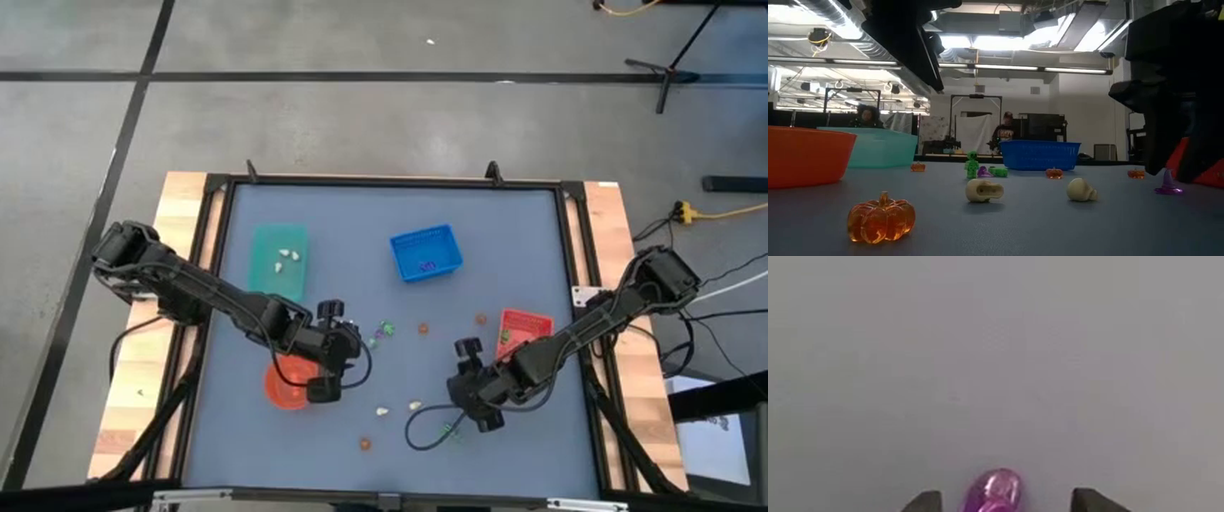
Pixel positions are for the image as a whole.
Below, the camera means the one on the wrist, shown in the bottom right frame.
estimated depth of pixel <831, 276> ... 12.3 cm.
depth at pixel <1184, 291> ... 14.3 cm.
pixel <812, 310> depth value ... 12.1 cm.
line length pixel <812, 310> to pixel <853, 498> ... 4.4 cm.
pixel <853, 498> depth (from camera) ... 11.8 cm.
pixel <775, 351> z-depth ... 11.8 cm.
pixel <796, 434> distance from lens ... 11.7 cm.
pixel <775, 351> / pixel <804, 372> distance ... 0.8 cm.
